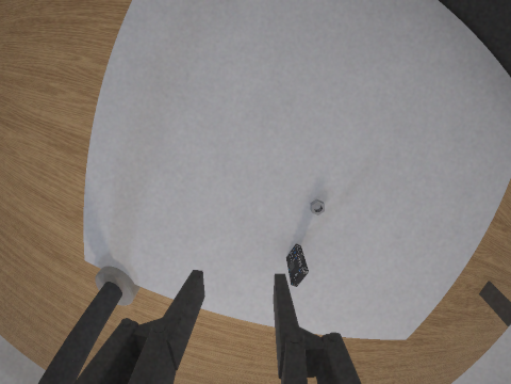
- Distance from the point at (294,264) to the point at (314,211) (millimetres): 81
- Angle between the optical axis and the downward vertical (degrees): 19
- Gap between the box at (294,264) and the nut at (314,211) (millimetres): 59
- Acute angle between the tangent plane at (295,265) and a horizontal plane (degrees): 90
